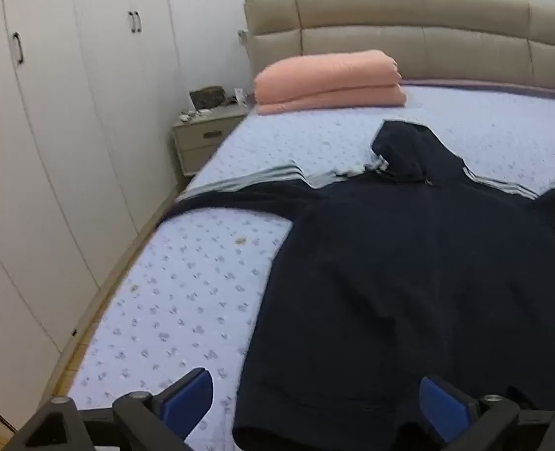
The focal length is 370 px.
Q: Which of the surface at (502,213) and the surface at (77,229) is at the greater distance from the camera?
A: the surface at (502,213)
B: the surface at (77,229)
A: B: the surface at (77,229)
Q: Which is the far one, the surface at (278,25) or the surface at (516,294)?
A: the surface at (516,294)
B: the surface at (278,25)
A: B: the surface at (278,25)
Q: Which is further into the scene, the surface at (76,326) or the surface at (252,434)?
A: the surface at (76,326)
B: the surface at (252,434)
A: A: the surface at (76,326)
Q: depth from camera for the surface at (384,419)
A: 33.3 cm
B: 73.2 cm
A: A: 33.3 cm
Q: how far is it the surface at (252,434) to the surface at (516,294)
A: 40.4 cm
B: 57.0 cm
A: A: 40.4 cm
